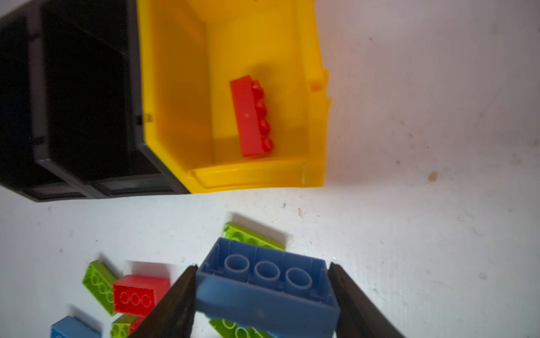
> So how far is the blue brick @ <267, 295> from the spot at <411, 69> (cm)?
19.2
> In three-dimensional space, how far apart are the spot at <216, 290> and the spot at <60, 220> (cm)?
35.3
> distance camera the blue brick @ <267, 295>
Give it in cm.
7.1
